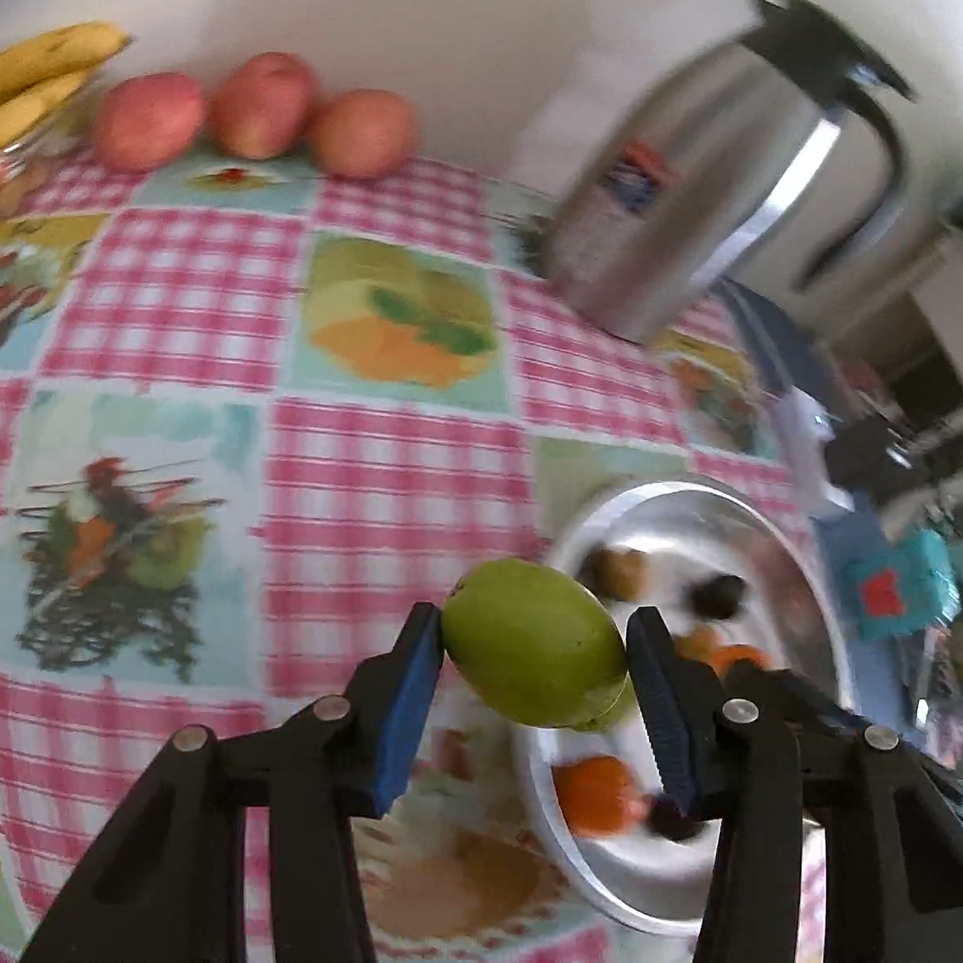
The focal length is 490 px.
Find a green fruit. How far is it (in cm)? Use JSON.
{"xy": [533, 656], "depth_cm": 10.2}
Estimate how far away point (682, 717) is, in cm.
7.4
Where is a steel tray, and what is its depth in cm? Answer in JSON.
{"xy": [793, 556], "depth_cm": 27.4}
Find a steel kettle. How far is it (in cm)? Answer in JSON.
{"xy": [713, 164], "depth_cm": 22.3}
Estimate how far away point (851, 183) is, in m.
0.38
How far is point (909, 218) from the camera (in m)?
0.41
